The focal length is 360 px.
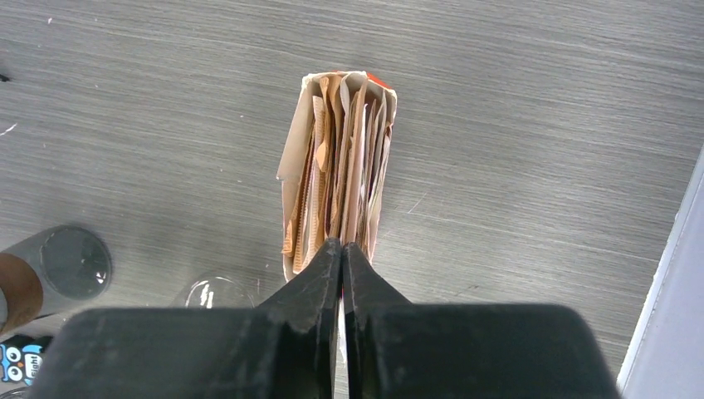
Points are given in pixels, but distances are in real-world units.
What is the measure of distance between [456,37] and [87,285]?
1.510 ft

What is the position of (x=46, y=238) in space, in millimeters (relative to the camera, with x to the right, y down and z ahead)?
(-319, 36, 377)

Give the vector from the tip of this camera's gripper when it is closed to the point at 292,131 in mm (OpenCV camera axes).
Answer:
(-30, -61, 66)

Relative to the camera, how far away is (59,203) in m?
0.385

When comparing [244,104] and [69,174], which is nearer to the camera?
[244,104]

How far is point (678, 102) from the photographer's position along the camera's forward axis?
0.318 m

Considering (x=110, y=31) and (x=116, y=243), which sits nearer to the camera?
(x=110, y=31)

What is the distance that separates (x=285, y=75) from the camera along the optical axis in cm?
34.4

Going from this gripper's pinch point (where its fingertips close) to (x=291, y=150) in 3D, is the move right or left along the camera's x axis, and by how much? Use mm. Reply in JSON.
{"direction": "left", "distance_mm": 31}

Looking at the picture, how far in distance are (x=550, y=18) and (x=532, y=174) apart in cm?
13.9

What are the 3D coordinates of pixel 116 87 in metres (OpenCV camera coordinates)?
(-0.234, -0.117, 0.360)

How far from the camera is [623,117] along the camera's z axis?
324 millimetres

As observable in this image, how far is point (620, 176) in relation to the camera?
332 millimetres

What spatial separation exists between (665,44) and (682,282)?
0.216 m

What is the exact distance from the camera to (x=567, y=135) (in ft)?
1.085

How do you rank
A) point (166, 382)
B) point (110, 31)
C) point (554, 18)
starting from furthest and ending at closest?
point (110, 31)
point (554, 18)
point (166, 382)

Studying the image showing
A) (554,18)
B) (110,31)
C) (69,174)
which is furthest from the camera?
(69,174)

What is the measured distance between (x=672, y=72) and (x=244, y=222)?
420 mm

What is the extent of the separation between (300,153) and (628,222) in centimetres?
32.2

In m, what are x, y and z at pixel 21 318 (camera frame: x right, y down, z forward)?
(-0.278, 0.098, 0.302)

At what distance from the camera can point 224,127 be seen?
0.357 metres

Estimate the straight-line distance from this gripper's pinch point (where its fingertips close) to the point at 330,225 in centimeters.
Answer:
5.9

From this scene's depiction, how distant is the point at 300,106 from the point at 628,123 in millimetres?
307

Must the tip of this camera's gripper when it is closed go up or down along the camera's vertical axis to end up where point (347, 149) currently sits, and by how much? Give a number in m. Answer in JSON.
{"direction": "up", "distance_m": 0.051}

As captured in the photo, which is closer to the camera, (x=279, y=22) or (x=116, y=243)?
(x=279, y=22)

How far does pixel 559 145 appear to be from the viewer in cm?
33.2

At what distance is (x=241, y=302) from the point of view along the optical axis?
38.4cm
